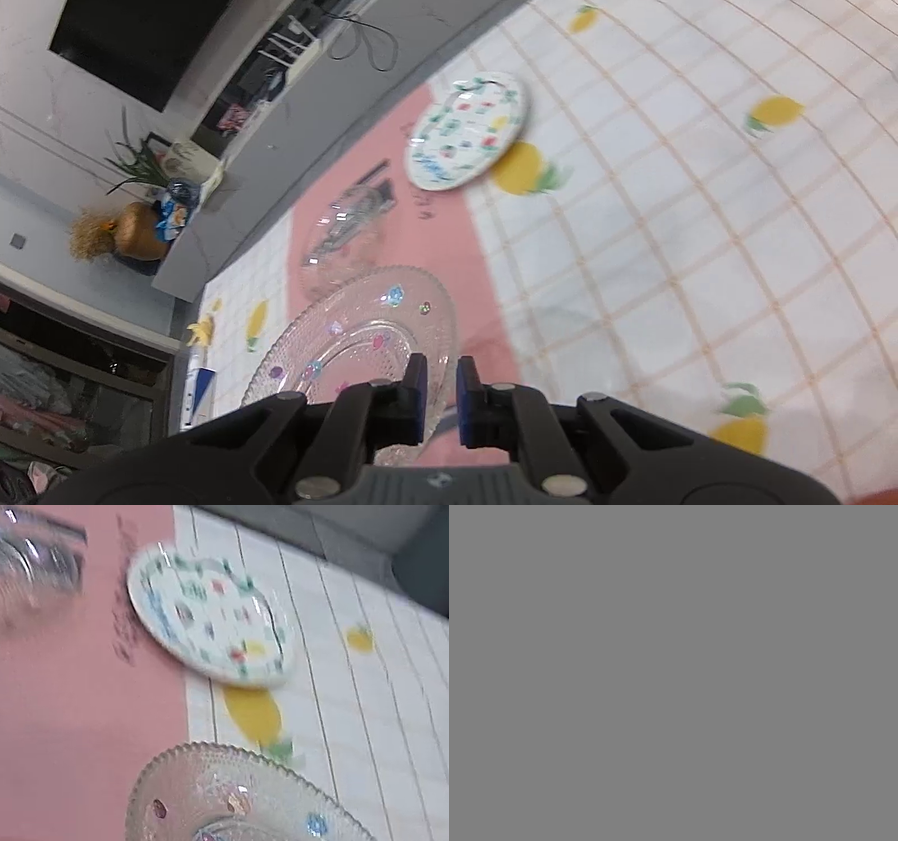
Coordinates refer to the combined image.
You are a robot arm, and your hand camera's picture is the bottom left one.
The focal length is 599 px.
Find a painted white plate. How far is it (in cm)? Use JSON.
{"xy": [210, 615], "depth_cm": 45.2}
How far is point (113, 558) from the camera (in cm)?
44.7
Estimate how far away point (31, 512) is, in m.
0.433
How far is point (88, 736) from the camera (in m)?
0.350
